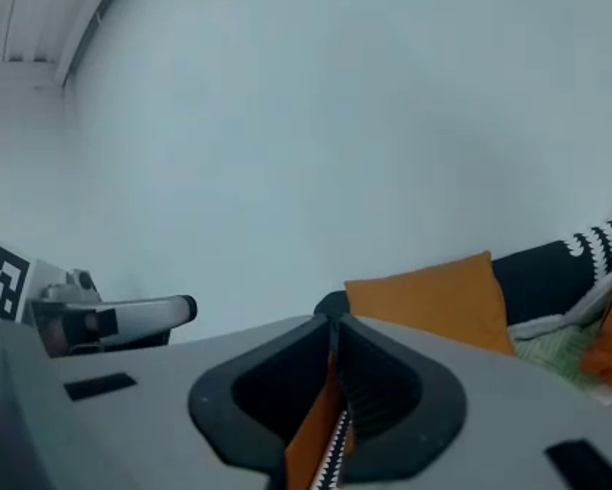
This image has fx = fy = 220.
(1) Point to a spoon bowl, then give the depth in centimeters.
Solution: No spoon bowl in view
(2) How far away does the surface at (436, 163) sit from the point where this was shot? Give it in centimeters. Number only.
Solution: 47.9
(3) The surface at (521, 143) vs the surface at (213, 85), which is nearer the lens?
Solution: surface at (521, 143)
